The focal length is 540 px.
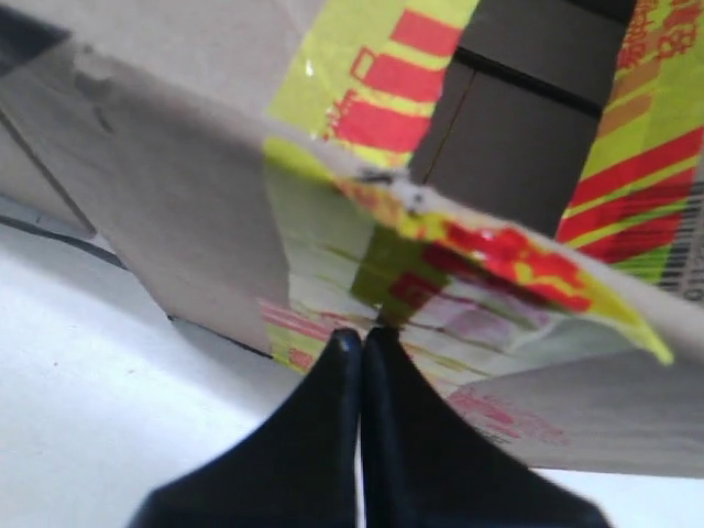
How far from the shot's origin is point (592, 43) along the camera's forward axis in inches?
14.97

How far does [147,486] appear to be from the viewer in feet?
0.791

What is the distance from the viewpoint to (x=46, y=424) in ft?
0.802

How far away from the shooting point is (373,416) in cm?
8.8

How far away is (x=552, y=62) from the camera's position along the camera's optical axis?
14.49 inches

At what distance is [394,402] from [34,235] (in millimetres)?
255

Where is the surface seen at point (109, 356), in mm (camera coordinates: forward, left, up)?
(259, 114, -54)

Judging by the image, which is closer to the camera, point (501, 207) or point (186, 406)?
point (186, 406)

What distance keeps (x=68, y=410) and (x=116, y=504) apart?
4.7 cm

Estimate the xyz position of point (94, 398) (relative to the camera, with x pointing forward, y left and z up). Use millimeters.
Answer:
(251, 118, -72)

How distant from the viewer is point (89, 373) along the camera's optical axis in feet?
0.837

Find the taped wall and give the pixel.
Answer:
[363,275]

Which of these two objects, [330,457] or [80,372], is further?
[80,372]

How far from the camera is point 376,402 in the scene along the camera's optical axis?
8.9 cm

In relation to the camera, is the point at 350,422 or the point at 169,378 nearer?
the point at 350,422

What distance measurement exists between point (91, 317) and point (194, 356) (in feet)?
0.174

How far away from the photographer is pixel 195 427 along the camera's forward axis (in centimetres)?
25.3

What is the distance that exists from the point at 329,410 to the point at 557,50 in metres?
0.360
